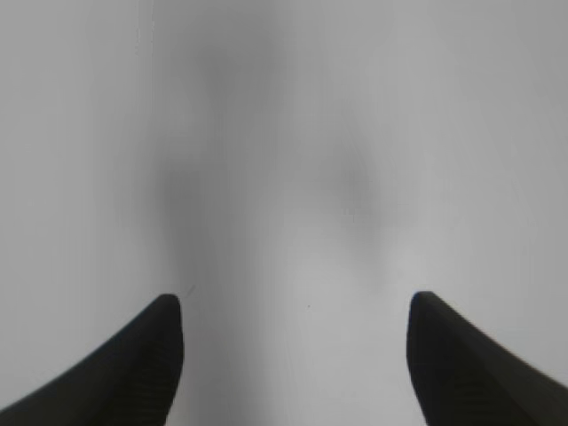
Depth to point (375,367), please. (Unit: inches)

Around 9.0 in.

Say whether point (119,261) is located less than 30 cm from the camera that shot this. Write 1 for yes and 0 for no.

1

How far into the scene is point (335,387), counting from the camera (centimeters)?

I'd say 23.4 cm.

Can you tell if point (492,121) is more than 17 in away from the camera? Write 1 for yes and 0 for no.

0

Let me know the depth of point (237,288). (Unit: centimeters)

Roughly 23.8 cm.

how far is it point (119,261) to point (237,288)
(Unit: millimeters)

Roughly 70 mm in a straight line.

